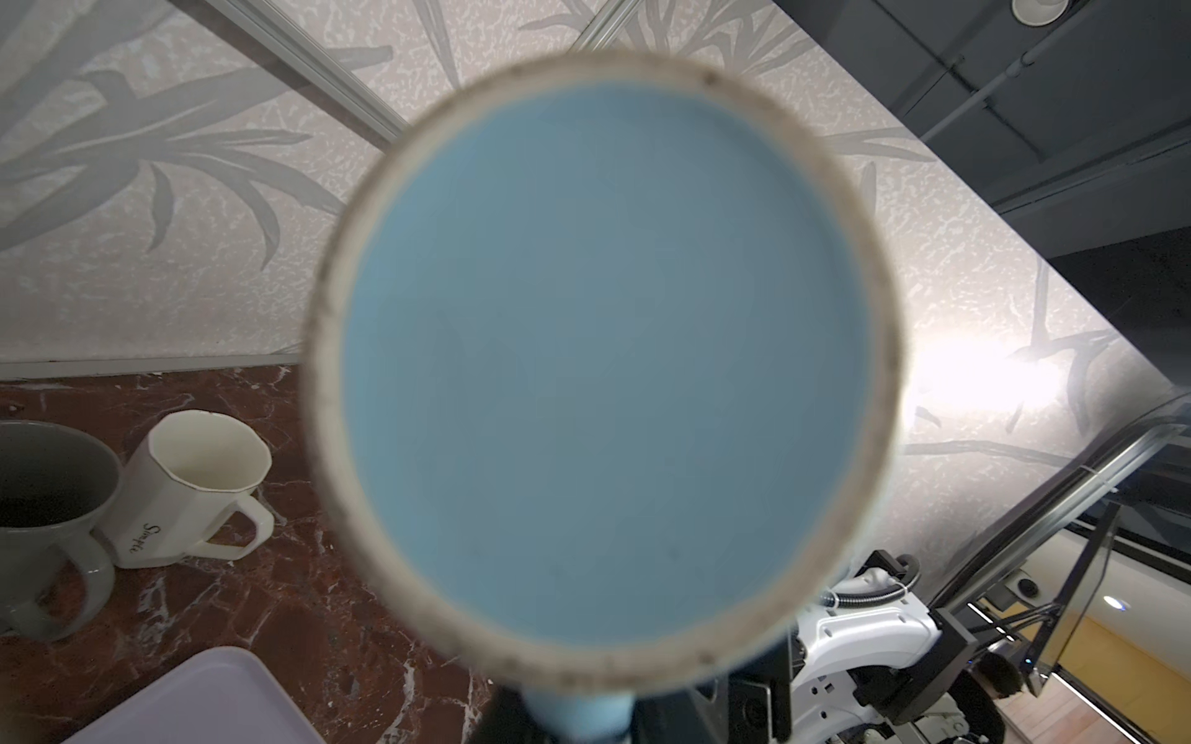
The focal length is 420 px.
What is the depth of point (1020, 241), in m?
0.653
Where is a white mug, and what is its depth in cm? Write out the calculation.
Location: (193, 490)
Endpoints: (177, 411), (190, 556)
Apparent size = sqrt((190 - 177)**2 + (556 - 411)**2) = 146 px
Physical size ~ 11.6 cm
Depth = focal length * physical size / apparent size = 420 * 11.6 / 146 = 33.4 cm
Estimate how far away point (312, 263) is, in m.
0.621
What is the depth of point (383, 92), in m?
0.507
